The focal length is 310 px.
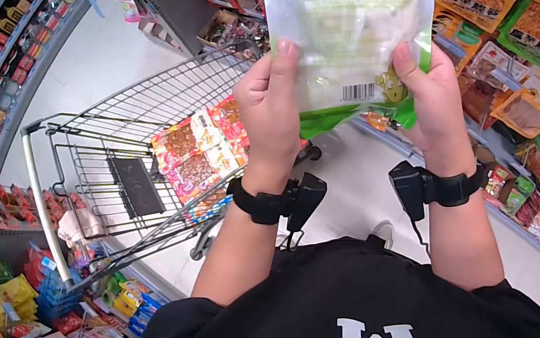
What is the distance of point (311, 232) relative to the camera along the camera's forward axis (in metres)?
1.40

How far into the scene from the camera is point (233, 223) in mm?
336

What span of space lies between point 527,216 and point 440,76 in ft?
4.25

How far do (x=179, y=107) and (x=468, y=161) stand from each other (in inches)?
39.14

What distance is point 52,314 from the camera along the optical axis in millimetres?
1020

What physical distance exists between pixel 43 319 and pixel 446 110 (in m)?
1.54

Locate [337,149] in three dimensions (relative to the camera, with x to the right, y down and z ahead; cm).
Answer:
(33.7, -10.2, 155.2)

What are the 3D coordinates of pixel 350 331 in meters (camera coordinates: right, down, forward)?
(0.075, 0.153, 0.260)

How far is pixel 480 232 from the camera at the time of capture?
0.30m

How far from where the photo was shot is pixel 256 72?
0.27 metres

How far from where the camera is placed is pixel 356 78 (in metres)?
0.27

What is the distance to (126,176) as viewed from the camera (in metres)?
0.94

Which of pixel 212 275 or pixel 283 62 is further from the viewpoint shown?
pixel 212 275

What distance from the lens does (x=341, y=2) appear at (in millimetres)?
234

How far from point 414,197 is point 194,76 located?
81.4cm

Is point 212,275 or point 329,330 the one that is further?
point 212,275

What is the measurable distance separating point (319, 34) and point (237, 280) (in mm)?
272

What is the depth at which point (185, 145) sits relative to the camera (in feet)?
3.67

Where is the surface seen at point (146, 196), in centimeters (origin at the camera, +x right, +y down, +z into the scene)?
(-40.3, 8.1, 96.2)

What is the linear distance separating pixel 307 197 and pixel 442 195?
0.501 feet
